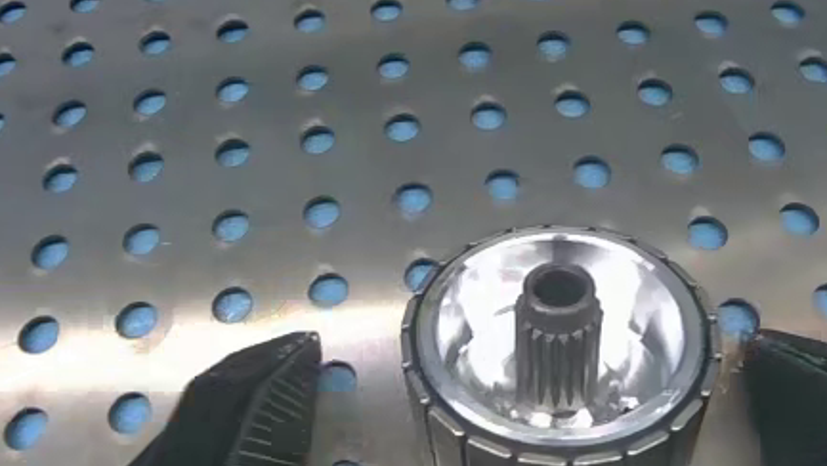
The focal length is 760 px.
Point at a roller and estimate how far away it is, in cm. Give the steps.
Location: (562, 384)
Endpoints: (401, 339), (697, 429)
Apparent size = √((697 - 401)² + (429 - 339)²) = 309 px
Real size ≈ 3.7 cm
Depth = focal length · real size / apparent size = 760 · 3.7 / 309 = 9.1 cm
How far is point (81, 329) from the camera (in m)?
0.121
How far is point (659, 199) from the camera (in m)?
0.130
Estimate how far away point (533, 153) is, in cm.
13.6
